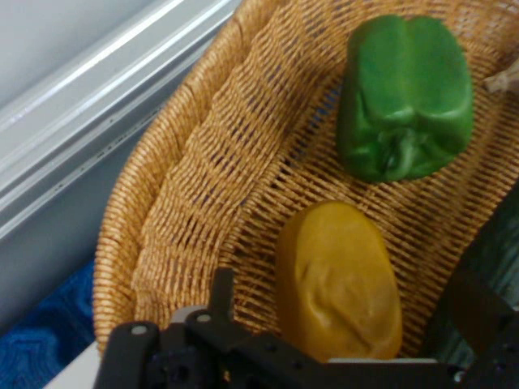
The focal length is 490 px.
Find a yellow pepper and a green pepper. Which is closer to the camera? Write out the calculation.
Yellow pepper: at (336, 284), depth: about 21.7 cm
Green pepper: at (404, 123), depth: about 24.9 cm
Compare the depths: 21.7 < 24.9
Closer: yellow pepper
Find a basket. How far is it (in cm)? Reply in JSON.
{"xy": [237, 154], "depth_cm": 28.8}
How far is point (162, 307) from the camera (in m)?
0.235
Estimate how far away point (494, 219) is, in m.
0.235
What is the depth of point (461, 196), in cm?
29.3
